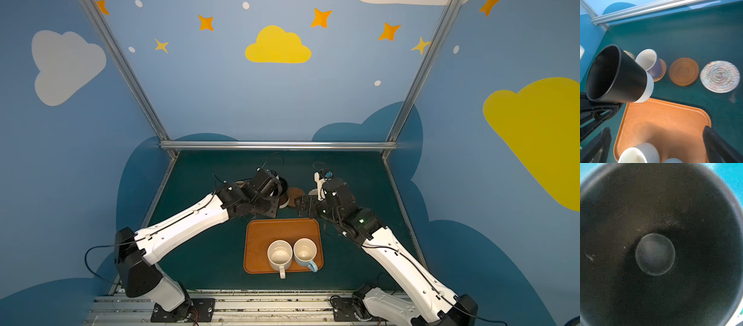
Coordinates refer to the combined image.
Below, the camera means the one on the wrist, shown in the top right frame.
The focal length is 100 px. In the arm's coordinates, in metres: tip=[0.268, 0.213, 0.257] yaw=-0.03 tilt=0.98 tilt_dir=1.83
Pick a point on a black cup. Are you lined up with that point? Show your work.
Black cup: at (618, 74)
Going straight down, the gripper lands at: (684, 128)
Gap right in the picture ≈ -0.046 m
Gap up in the picture ≈ 0.064 m
Picture right, in the arm's axes = (cos(yaw), sin(yaw)) = (cos(-0.03), sin(-0.03)) = (1.000, -0.030)
Picture up, in the arm's axes = (-sin(yaw), cos(yaw)) = (0.030, 1.000)
Move = gap right × picture right + gap up × picture up = -0.046 × (1.000, -0.030) + 0.064 × (0.030, 1.000) = (-0.044, 0.065) m
Goal = tip + move = (0.268, 0.213) + (-0.044, 0.065) = (0.224, 0.278) m
Length of the move = √((-0.044)² + 0.065²) = 0.078 m
Lined up (within 0.02 m)? 0.078 ≥ 0.02, so no
